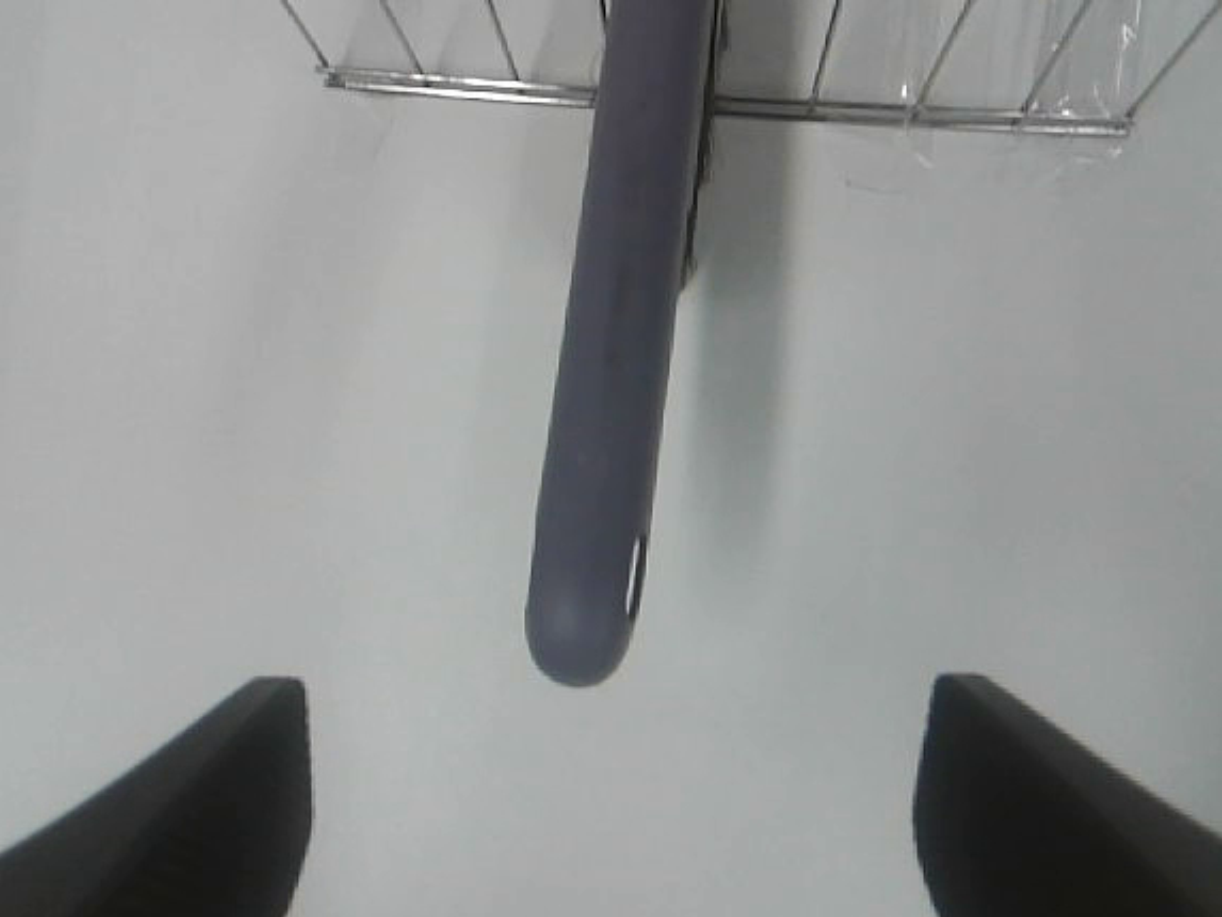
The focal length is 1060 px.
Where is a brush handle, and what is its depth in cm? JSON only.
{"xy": [647, 122], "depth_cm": 27.9}
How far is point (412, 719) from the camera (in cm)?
39.7
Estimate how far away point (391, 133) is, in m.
0.410
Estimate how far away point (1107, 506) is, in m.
0.379
